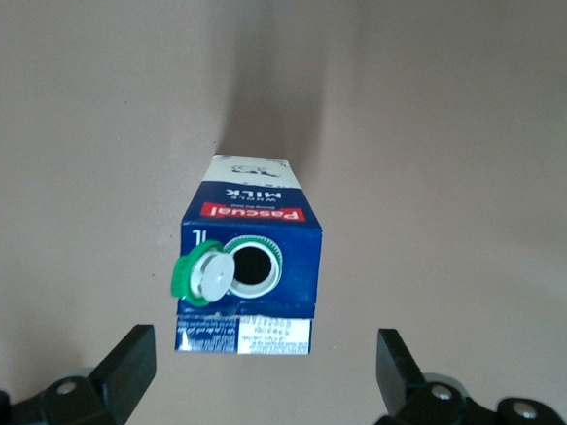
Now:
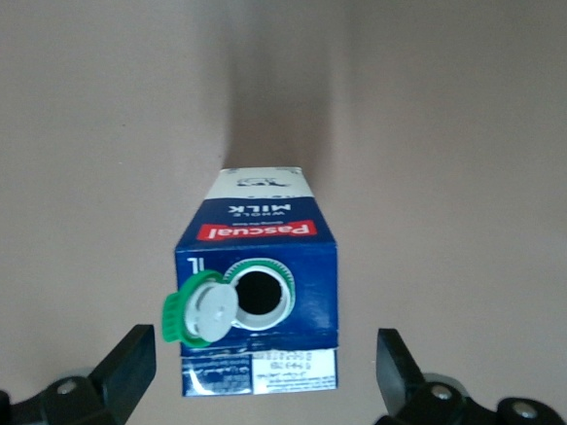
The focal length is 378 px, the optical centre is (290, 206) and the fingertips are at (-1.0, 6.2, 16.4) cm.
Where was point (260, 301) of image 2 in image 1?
[252, 273]
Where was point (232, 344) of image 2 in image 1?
[223, 308]
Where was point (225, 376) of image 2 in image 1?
[214, 336]
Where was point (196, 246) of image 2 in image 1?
[200, 220]
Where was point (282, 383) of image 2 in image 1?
[263, 345]
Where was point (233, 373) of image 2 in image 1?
[221, 334]
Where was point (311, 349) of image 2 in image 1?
[291, 318]
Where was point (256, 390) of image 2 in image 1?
[239, 350]
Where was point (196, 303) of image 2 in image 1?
[202, 267]
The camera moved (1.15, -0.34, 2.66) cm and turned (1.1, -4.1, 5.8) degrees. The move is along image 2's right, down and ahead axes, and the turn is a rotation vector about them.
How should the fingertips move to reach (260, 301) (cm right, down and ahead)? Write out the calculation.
Match in image 1: (252, 273)
Lens distortion: small
With the camera's turn undone = (252, 273) rotated by (-1.1, 4.1, -5.8) degrees = (286, 282)
Shift in x = 286 - 260 = 26 px
Pixels from centre = 286 - 290 = -4 px
Depth = (focal length × move right - pixels from centre × move ahead) / shift = (378 × 1.15 - (-4) × 2.66) / 26 = (434.7 - (-10.64)) / 26 = 445.34 / 26 = 17.1 cm
Right of the camera = (x - centre x) × depth / focal length = (260 - 290) × 17.1 / 378 = -1.4 cm
Down from the camera = (y - centre y) × depth / focal length = (301 - 206) × 17.1 / 378 = 4.3 cm
Offset = (right, down, depth) - fingertips = (-1.4, 4.3, 17.1) - (-1.0, 6.2, 16.4) = (-0.4, -1.9, 0.7) cm
Would the fingertips close on that exact spot? no
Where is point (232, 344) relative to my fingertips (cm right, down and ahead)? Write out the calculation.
Match in image 1: (223, 308)
Lens distortion: small
With the camera's turn undone = (223, 308) rotated by (-1.1, 4.1, -5.8) degrees = (261, 320)
Shift in x = 261 - 232 = 29 px
Pixels from centre = 261 - 290 = -29 px
Depth = (focal length × move right - pixels from centre × move ahead) / shift = (378 × 1.15 - (-29) × 2.66) / 29 = (434.7 - (-77.14)) / 29 = 511.84 / 29 = 17.6 cm
Right of the camera = (x - centre x) × depth / focal length = (232 - 290) × 17.6 / 378 = -2.7 cm
Down from the camera = (y - centre y) × depth / focal length = (344 - 206) × 17.6 / 378 = 6.4 cm
Offset = (right, down, depth) - fingertips = (-2.7, 6.4, 17.6) - (-1.0, 6.2, 16.4) = (-1.7, 0.2, 1.2) cm
Would the fingertips close on that exact spot? maybe
